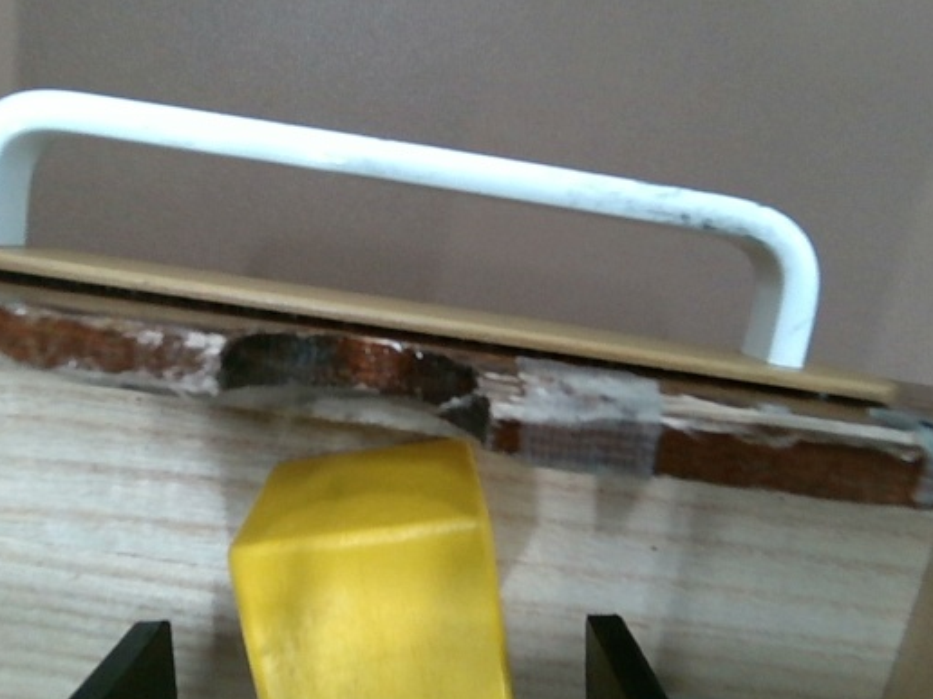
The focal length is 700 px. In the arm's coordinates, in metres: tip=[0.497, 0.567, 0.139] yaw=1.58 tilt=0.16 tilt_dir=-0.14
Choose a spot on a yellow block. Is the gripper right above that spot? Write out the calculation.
Yellow block: pixel (373, 600)
Where the gripper would land: (381, 629)
Gap right in the image ≈ 0.002 m
Gap up in the image ≈ 0.027 m
Image right, in the arm's axes = (cos(yaw), sin(yaw)) = (cos(1.58), sin(1.58)) = (-0.009, 1.000)
Image up, in the arm's axes = (-sin(yaw), cos(yaw)) = (-1.000, -0.009)
Move = gap right · image right + gap up · image up = 0.002 · (-0.009, 1.000) + 0.027 · (-1.000, -0.009) = (-0.027, 0.002) m
New position = tip + move = (0.497, 0.567) + (-0.027, 0.002) = (0.470, 0.569) m
Distance to move = √((-0.027)² + 0.002²) = 0.027 m
Lined up (within 0.02 m)? 0.027 ≥ 0.02, so no
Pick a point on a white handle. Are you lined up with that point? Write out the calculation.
White handle: pixel (369, 167)
Where the gripper would land: (381, 629)
Gap right in the image ≈ 0.002 m
Gap up in the image ≈ 0.104 m
Image right, in the arm's axes = (cos(yaw), sin(yaw)) = (cos(1.58), sin(1.58)) = (-0.009, 1.000)
Image up, in the arm's axes = (-sin(yaw), cos(yaw)) = (-1.000, -0.009)
Move = gap right · image right + gap up · image up = 0.002 · (-0.009, 1.000) + 0.104 · (-1.000, -0.009) = (-0.104, 0.001) m
New position = tip + move = (0.497, 0.567) + (-0.104, 0.001) = (0.393, 0.568) m
Distance to move = √((-0.104)² + 0.001²) = 0.104 m
Lined up (within 0.02 m)? 0.104 ≥ 0.02, so no
